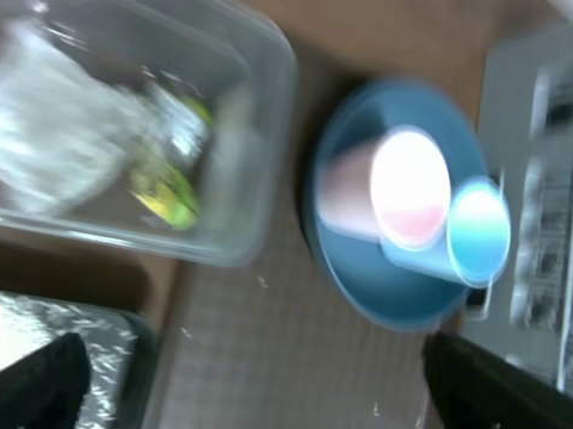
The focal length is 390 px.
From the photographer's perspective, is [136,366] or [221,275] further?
[221,275]

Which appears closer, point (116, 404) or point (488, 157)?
point (116, 404)

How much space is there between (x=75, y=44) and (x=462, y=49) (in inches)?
15.84

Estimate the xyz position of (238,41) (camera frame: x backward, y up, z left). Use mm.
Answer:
(-219, 99, 28)

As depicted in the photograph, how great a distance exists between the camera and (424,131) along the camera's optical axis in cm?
38.0

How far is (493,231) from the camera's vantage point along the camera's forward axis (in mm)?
330

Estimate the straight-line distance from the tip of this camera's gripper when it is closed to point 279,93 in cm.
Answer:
15.3

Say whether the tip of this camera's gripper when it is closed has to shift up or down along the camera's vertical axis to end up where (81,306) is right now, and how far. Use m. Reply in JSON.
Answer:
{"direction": "down", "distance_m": 0.026}

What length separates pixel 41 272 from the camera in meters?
0.23

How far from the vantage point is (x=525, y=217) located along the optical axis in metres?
0.40

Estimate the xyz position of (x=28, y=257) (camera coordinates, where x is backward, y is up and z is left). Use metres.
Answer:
(-0.226, -0.027, 0.160)

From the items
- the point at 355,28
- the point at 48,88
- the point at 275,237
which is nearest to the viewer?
the point at 48,88

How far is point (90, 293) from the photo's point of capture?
24.5 cm

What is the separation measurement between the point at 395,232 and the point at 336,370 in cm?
15.1

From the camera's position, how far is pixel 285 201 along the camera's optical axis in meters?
0.32

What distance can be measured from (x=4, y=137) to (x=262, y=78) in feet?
0.45

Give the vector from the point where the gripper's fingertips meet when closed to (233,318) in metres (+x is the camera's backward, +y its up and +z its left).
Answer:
(-0.200, -0.046, 0.032)

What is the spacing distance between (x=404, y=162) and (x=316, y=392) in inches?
8.05

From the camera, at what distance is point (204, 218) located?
0.25 m

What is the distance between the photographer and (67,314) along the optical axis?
23.4 cm

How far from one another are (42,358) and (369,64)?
1.221 ft

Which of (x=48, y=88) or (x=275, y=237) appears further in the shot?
(x=275, y=237)

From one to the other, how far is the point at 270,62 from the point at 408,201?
5.42 inches

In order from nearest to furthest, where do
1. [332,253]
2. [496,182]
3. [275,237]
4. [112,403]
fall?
[112,403], [275,237], [332,253], [496,182]

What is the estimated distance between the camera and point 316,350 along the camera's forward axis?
334mm

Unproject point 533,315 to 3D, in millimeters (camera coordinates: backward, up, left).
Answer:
(-372, -92, -224)

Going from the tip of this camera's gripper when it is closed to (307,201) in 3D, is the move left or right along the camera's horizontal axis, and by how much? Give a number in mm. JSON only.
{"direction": "right", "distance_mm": 25}
